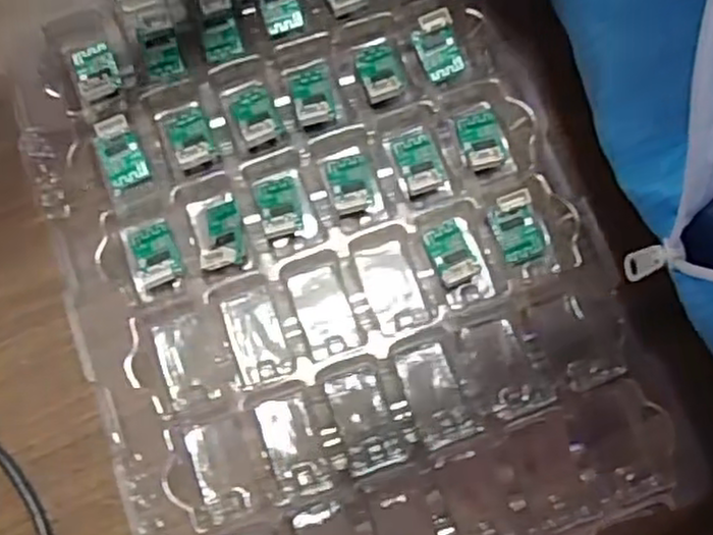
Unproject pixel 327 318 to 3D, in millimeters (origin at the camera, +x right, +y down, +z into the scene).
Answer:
(-15, 27, 391)

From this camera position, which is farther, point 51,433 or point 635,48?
point 51,433

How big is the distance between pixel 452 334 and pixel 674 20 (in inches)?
5.48

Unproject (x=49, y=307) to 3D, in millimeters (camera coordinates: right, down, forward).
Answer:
(-129, 17, 306)

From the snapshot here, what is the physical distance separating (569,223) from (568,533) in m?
0.118

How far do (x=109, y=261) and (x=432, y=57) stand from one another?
166 mm

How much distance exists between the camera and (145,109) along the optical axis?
1.009 ft

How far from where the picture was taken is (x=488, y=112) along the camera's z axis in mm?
325

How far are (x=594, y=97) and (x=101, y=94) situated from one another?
20.4 cm

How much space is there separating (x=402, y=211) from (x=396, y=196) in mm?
13

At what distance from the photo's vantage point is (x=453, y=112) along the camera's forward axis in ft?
1.069

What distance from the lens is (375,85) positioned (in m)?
0.324

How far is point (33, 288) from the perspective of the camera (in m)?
0.308

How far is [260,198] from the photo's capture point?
1.036 feet

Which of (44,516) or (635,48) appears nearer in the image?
(635,48)

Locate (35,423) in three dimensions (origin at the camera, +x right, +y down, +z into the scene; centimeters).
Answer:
(-13.1, 6.4, 29.5)

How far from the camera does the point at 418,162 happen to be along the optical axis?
319mm

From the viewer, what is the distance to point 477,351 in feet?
0.993

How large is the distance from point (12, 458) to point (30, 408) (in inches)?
0.81

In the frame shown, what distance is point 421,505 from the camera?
0.290m
